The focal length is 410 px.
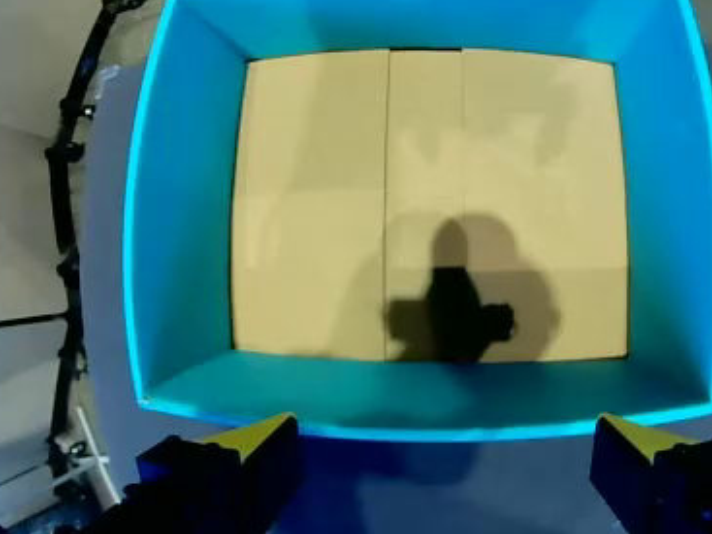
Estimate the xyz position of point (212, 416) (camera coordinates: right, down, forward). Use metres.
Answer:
(-0.090, 0.088, 0.227)

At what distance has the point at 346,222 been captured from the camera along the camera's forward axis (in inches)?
13.73

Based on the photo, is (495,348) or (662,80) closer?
(662,80)

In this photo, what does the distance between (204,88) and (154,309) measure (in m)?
0.18

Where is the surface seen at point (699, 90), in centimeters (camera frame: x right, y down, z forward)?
(20.0, -11.1, 16.6)

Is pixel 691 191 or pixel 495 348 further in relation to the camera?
pixel 495 348

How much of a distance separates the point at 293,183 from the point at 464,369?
21.5 centimetres

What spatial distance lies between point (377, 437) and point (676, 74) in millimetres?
300

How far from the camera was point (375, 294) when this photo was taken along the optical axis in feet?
1.13

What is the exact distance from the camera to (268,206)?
36.4cm

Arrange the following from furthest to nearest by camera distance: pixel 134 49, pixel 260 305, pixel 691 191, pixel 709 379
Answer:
pixel 134 49
pixel 260 305
pixel 691 191
pixel 709 379

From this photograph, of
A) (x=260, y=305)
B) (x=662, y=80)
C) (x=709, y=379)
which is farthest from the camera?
(x=260, y=305)

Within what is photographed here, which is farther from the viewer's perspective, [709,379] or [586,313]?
[586,313]

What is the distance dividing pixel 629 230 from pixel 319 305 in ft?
0.91

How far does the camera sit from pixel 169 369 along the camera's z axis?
27.4 cm

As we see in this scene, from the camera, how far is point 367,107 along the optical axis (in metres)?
0.34

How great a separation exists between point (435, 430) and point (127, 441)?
1.360 ft

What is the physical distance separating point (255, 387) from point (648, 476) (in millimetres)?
252

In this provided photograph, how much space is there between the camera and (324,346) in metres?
0.35

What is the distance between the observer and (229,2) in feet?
0.87

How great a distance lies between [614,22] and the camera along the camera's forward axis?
0.23 metres

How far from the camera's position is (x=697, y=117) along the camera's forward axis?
0.17 meters

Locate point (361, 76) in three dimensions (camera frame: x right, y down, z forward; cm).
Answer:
(-0.1, -17.1, 34.5)
